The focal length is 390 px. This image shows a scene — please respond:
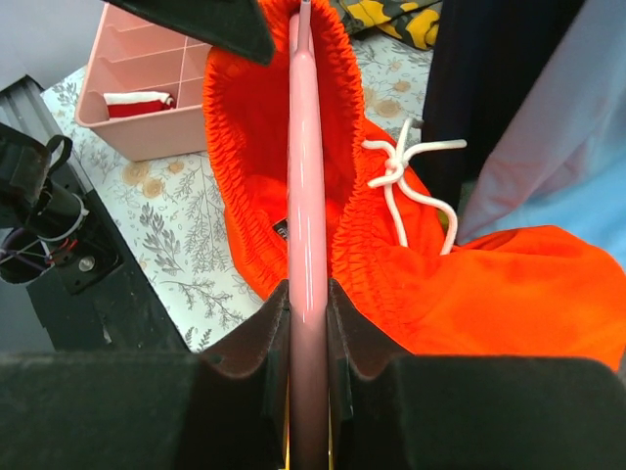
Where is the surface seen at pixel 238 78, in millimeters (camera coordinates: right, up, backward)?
(-41, 88, -210)

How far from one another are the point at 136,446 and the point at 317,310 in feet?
0.280

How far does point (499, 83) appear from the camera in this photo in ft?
0.748

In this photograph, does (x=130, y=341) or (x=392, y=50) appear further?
(x=392, y=50)

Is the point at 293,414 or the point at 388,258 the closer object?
the point at 293,414

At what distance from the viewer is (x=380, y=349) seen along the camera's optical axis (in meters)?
0.082

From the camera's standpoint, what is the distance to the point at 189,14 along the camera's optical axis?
18.4 centimetres

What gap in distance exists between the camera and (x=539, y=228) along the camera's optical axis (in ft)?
0.921

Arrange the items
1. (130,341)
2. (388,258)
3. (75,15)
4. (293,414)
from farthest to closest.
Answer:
(75,15) > (130,341) > (388,258) > (293,414)

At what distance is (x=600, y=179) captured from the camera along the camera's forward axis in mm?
307

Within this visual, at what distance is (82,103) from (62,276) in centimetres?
20.3

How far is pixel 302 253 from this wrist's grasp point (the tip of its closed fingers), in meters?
0.034

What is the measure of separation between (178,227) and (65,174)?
198mm

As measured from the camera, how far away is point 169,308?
0.410 metres

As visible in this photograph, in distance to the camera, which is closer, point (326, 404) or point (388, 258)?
point (326, 404)

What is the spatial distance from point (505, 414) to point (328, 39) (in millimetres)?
196

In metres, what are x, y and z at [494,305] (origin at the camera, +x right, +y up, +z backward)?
(0.126, -0.046, -0.266)

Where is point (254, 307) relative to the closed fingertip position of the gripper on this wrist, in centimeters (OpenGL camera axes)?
(-5.9, -5.1, -24.6)

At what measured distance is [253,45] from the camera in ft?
0.661

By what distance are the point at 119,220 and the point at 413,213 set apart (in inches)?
14.32

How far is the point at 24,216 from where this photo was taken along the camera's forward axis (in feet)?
1.282

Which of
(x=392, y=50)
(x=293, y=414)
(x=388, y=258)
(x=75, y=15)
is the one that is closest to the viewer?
(x=293, y=414)

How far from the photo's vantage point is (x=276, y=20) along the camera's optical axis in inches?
7.67

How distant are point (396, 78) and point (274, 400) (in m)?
0.493

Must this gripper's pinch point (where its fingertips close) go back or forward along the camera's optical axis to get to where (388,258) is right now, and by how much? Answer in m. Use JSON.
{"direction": "forward", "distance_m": 0.115}

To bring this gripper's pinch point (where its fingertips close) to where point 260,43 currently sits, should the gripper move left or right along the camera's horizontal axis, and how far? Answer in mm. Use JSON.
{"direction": "left", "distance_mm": 27}

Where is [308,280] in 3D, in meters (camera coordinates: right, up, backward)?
(-0.001, -0.012, -0.116)
